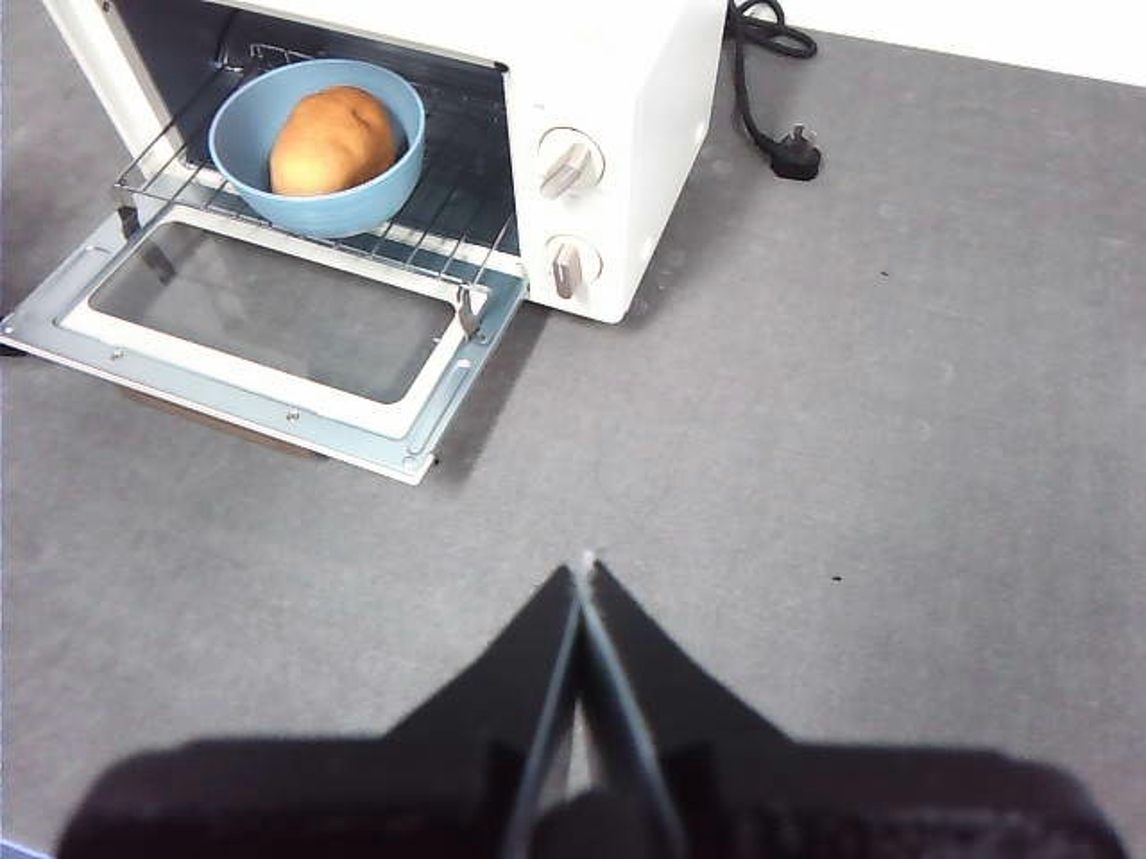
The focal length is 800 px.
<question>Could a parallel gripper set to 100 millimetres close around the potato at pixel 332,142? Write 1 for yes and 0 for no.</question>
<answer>1</answer>
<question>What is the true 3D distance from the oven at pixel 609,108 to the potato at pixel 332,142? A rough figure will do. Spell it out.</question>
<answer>one hundred fifty-nine millimetres</answer>
